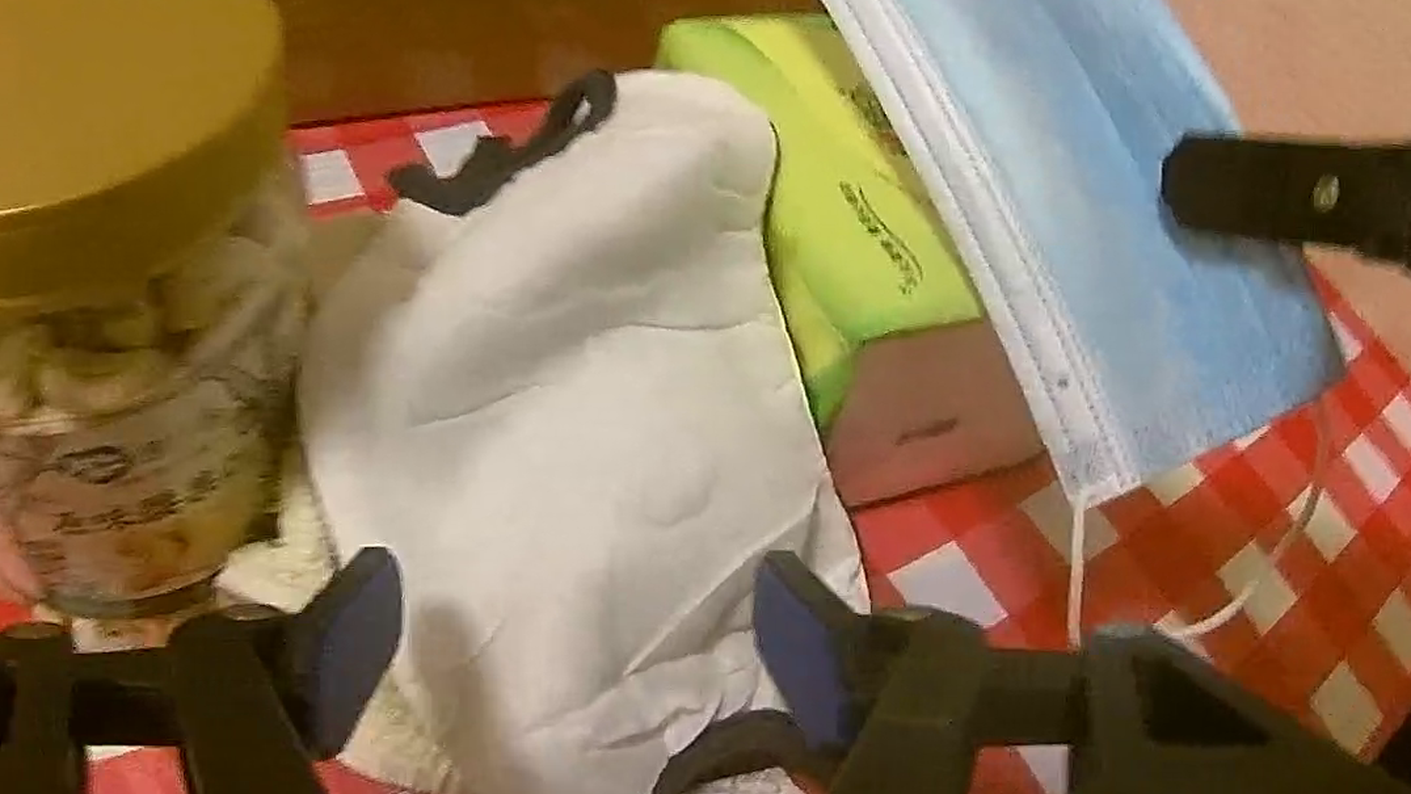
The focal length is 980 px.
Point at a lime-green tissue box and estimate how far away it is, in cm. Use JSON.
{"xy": [854, 234], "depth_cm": 20.4}
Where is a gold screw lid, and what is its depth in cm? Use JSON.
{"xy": [62, 301], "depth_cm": 12.6}
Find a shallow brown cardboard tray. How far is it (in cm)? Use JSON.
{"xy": [474, 24], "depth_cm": 31.5}
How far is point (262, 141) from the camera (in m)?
0.144
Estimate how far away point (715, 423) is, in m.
0.185
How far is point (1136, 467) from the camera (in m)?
0.155
